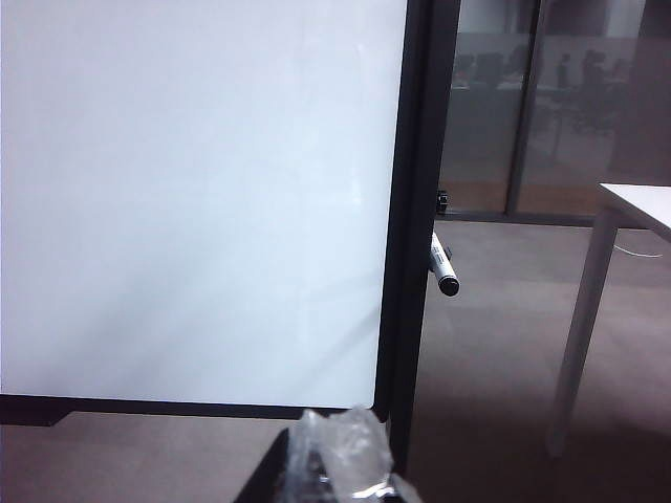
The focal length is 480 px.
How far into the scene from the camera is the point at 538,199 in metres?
3.112

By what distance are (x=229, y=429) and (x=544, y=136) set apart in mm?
2533

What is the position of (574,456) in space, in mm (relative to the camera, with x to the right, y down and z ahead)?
(655, 582, 1350)

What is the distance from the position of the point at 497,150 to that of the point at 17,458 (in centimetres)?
280.8

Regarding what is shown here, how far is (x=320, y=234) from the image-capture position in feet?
1.376

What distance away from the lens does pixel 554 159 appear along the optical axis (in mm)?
3010

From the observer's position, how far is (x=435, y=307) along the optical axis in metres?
2.100

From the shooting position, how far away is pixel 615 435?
1.420 metres

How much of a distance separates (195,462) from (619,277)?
217.9cm

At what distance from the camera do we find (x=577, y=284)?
2.345 m

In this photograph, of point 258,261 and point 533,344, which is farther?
point 533,344

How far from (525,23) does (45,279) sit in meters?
2.968

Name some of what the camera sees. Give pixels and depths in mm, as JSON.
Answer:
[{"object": "marker pen", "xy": [445, 267], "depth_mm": 394}]

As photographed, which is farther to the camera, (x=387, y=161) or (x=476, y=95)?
(x=476, y=95)

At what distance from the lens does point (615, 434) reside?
56.09 inches

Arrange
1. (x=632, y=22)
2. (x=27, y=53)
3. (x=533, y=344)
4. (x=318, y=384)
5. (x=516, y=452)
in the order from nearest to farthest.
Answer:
(x=27, y=53), (x=318, y=384), (x=516, y=452), (x=533, y=344), (x=632, y=22)

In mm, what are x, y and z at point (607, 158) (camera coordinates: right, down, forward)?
(1652, -567, 2976)

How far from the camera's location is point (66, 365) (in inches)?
18.55
